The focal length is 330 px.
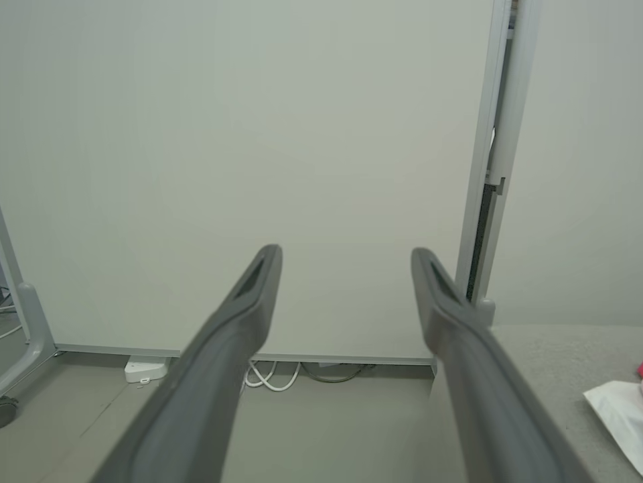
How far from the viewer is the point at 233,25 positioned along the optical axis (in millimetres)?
545

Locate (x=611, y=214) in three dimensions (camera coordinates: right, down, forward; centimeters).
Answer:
(56.6, -5.3, 58.0)

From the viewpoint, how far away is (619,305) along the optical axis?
64.8cm

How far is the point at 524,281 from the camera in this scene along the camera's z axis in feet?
2.149

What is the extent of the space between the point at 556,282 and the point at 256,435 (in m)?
0.700

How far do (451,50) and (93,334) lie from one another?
96.4cm

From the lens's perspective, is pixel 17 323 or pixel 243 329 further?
pixel 17 323

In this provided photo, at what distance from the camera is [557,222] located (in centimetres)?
60.0

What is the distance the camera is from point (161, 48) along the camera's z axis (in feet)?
1.866

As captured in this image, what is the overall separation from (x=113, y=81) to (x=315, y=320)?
0.595 m

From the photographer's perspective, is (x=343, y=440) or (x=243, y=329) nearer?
(x=243, y=329)

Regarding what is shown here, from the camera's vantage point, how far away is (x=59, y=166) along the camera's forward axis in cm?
66.1

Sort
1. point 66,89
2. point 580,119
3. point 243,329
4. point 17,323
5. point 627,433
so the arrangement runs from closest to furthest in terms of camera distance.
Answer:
point 243,329
point 627,433
point 580,119
point 66,89
point 17,323

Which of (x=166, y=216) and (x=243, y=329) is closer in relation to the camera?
(x=243, y=329)

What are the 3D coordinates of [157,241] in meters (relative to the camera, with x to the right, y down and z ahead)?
(-0.335, 0.001, 0.698)

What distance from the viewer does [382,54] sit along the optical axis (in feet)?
1.755

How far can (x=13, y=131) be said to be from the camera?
0.646 metres

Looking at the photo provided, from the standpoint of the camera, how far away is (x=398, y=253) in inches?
25.94

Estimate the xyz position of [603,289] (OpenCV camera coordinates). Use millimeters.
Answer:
(602, 103, 639)

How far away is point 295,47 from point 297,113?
104 millimetres

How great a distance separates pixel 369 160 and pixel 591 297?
0.564m

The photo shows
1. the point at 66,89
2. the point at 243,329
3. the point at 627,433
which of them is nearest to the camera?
the point at 243,329

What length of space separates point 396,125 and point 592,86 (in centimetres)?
34.2
